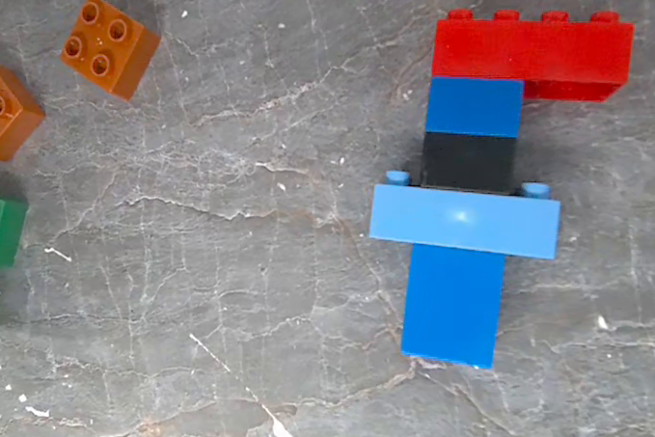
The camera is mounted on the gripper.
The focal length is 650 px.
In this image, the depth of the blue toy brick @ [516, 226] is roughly 227 mm.
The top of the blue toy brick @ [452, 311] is 32 mm above the table.
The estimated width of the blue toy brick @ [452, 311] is 32 mm.
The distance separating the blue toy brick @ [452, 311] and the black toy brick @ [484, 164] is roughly 50 mm.
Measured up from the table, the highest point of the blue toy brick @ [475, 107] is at 32 mm.
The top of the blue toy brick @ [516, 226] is 33 mm above the table.
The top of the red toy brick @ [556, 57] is 32 mm above the table.
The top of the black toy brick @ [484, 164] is 32 mm above the table.
